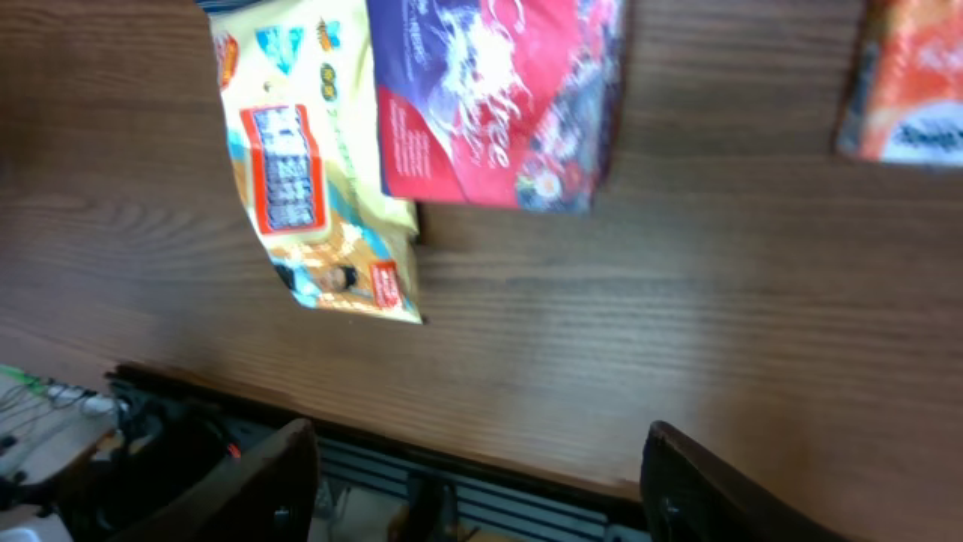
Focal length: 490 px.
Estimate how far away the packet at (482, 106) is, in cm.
24.4
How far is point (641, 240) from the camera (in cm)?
29.4
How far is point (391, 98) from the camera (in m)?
0.247
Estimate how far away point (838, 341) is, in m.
0.280
